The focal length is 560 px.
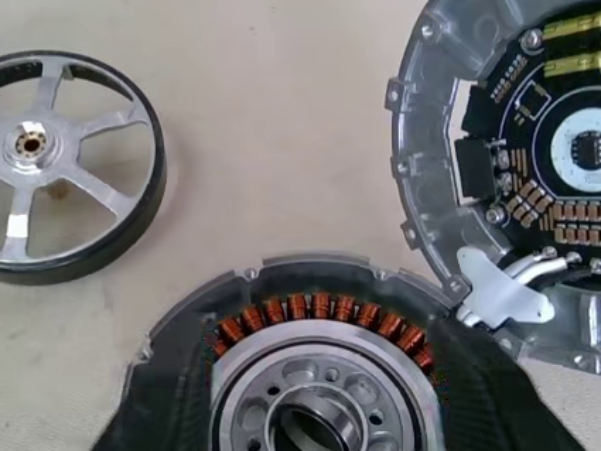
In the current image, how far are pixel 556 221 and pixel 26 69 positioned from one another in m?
0.178

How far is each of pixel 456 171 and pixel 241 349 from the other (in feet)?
0.216

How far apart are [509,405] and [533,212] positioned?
6.0 centimetres

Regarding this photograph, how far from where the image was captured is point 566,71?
108mm

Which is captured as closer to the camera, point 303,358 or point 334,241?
point 303,358

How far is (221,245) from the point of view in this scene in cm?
18.9

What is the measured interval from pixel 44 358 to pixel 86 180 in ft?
0.187

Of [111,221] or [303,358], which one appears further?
[111,221]

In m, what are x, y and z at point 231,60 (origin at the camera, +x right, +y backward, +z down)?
(-0.033, -0.263, -0.077)

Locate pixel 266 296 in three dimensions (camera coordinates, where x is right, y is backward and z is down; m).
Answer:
(-0.009, -0.146, 0.018)

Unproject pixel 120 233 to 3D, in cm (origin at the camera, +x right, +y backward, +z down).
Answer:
(-5.7, -17.4, 0.3)

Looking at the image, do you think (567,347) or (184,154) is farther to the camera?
(184,154)

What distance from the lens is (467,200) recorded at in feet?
0.434

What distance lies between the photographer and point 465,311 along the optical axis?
0.133 metres

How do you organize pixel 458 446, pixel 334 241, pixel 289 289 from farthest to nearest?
pixel 334 241
pixel 289 289
pixel 458 446

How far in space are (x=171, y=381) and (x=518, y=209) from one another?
0.274 feet

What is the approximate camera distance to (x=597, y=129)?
108mm

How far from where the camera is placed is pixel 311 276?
14.7 cm

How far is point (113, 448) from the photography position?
6.5 centimetres

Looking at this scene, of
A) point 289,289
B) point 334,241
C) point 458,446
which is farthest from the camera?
point 334,241

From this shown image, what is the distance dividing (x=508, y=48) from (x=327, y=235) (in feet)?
0.295

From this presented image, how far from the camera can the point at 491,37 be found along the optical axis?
0.383ft

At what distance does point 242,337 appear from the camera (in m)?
0.139
